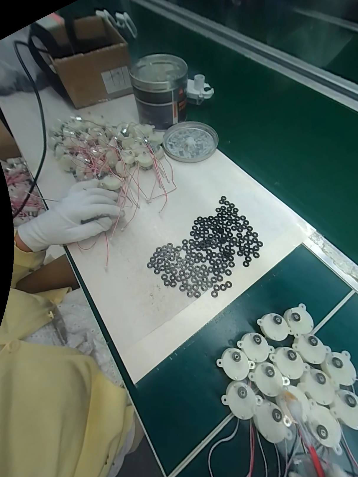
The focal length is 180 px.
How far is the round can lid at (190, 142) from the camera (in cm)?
42.9
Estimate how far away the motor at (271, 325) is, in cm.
24.2
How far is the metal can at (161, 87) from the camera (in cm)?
42.7
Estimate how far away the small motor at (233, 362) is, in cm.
22.6
